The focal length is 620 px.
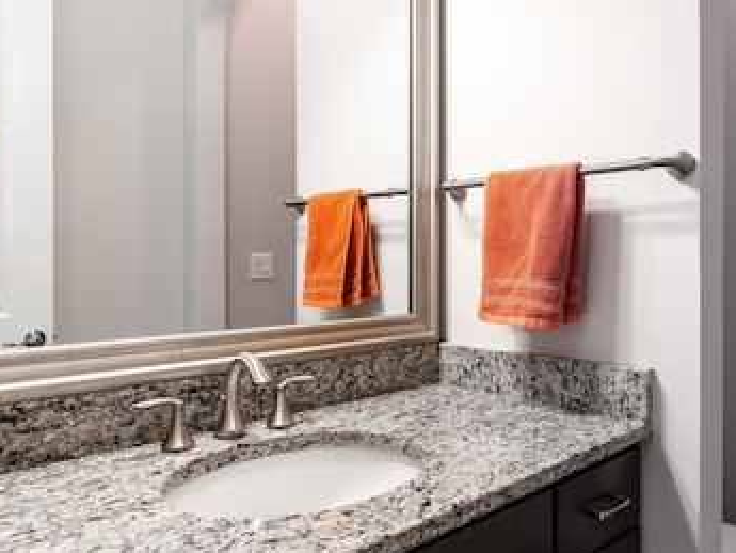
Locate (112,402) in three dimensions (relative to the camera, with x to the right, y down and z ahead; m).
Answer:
(-0.39, 0.19, 1.00)

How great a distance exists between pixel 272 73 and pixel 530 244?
631mm

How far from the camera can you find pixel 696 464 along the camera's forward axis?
104 centimetres

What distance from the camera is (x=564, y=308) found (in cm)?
114

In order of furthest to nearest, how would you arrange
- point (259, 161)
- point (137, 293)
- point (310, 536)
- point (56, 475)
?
point (259, 161), point (137, 293), point (56, 475), point (310, 536)

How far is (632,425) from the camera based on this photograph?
1.07 meters

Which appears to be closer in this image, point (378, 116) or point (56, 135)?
point (56, 135)

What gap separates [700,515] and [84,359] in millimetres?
1058

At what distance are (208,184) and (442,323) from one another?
637mm

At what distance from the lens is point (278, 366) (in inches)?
47.4

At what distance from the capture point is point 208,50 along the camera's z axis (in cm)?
115

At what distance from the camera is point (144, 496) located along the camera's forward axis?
0.80 metres

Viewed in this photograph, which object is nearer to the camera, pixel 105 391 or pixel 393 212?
pixel 105 391

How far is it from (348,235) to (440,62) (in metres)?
0.49

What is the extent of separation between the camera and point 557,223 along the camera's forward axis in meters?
1.14

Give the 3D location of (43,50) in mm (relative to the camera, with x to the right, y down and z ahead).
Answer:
(-485, -342, 975)

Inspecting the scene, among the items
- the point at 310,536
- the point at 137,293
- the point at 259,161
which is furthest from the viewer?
the point at 259,161

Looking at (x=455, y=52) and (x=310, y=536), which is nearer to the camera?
(x=310, y=536)

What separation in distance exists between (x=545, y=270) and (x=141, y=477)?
2.47 ft

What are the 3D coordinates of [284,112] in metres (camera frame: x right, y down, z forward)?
(-0.17, -0.34, 1.30)

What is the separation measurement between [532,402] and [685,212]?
487mm

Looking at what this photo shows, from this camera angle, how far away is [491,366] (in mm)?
1358

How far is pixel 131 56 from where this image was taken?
1058 mm
